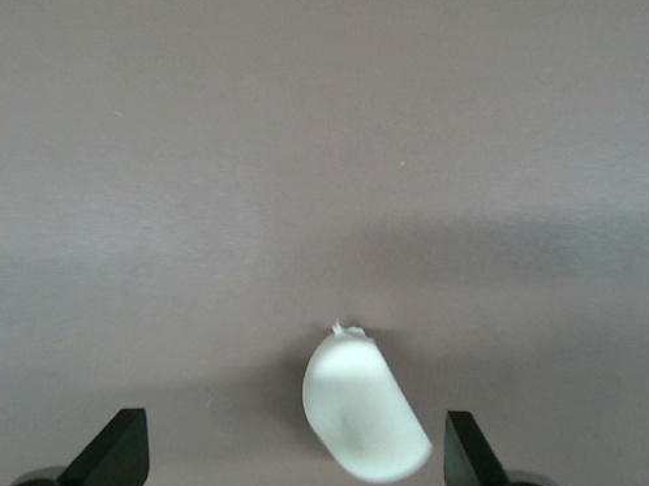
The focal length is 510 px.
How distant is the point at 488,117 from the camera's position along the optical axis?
0.793 feet

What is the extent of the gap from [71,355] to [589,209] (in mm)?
259

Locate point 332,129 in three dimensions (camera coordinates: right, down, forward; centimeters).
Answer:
(0.4, -5.4, 24.1)

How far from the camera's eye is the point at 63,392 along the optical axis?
0.240 metres

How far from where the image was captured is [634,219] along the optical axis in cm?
24.2

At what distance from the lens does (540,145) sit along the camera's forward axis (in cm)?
24.2

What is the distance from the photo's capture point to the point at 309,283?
0.241m

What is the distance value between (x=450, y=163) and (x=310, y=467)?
16.0 cm

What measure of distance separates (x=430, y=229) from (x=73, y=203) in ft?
0.559

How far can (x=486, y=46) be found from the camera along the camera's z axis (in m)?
0.242

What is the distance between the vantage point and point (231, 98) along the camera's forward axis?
24.0cm

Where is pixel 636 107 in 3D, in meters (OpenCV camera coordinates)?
(0.151, -0.066, 0.242)

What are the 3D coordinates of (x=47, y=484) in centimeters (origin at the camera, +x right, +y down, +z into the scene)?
(-6.2, 5.4, 11.1)

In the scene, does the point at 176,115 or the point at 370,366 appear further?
the point at 176,115

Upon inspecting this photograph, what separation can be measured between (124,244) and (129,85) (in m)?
0.076

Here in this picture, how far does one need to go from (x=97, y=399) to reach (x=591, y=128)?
0.888ft

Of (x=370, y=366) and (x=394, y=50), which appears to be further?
(x=394, y=50)

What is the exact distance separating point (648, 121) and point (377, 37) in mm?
137

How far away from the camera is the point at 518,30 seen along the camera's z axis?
24.2cm

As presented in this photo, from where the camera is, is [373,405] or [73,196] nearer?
[373,405]

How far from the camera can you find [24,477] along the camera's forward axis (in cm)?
23.1
